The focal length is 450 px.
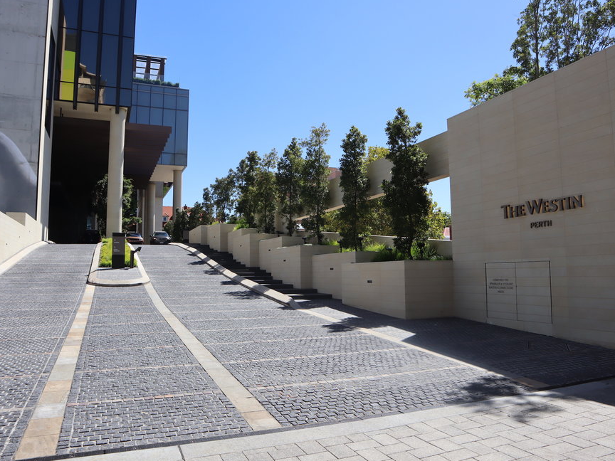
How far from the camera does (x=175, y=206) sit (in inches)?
1706

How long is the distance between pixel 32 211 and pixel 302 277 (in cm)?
1579

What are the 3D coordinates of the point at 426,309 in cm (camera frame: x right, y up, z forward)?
(323, -216, 1223)

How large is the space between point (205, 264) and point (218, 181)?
63.4 feet

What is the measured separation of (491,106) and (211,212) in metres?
35.3

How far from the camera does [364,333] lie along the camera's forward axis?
10.1 metres

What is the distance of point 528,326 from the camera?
10.3 meters

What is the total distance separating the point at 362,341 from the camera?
9194 millimetres

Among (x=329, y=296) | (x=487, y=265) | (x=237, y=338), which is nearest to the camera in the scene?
(x=237, y=338)

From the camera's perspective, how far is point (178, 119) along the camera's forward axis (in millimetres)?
44657

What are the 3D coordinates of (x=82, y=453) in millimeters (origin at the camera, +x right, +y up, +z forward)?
(-1968, -1957, 4004)

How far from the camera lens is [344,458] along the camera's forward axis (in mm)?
3907

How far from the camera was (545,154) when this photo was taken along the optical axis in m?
10.2

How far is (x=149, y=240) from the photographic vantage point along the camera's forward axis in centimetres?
4714

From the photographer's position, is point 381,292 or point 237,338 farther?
point 381,292

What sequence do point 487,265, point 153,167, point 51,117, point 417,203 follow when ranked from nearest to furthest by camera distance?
point 487,265 → point 417,203 → point 51,117 → point 153,167

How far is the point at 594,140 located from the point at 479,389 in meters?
6.20

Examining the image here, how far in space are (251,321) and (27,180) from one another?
61.1 feet

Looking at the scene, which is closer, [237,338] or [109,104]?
[237,338]

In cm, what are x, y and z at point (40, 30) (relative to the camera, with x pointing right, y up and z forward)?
(-1445, 1080, 2465)

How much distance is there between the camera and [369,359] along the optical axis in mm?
7698

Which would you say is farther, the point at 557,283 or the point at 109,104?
the point at 109,104

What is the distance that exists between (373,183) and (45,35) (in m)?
20.4
